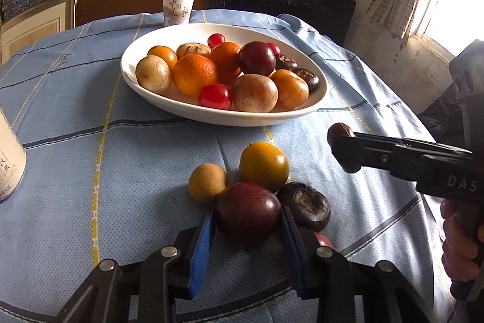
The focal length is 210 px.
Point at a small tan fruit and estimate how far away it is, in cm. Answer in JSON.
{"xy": [207, 182], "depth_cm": 13.0}
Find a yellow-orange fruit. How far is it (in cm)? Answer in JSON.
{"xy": [263, 166], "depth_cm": 13.8}
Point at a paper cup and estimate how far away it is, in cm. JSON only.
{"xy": [180, 7], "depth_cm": 32.1}
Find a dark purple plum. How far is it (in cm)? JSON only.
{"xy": [247, 211], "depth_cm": 10.8}
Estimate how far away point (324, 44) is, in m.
0.453
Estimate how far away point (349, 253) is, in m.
0.141
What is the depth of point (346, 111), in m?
0.273
